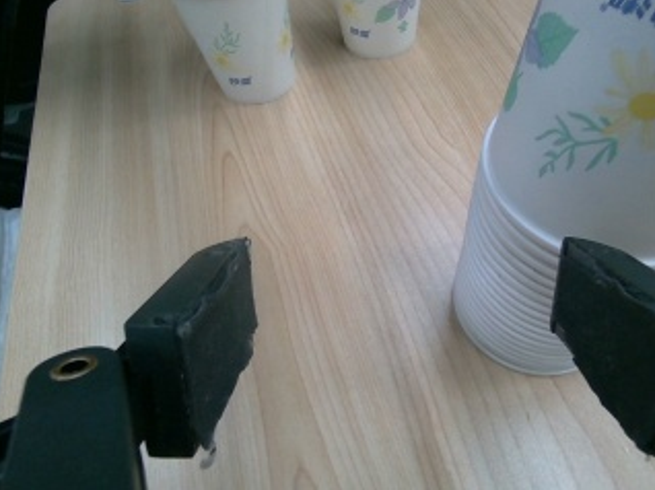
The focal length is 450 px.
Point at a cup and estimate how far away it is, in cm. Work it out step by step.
Pixel: (375, 17)
Edge pixels: (340, 26), (417, 26)
Span in the image = 417 - 340 = 77 px
Real span ≈ 5.2 cm
Distance = focal length * real span / span in the image = 450 * 5.2 / 77 = 30.4 cm
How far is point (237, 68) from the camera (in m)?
0.276
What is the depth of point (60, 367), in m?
0.062
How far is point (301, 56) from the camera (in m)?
0.325
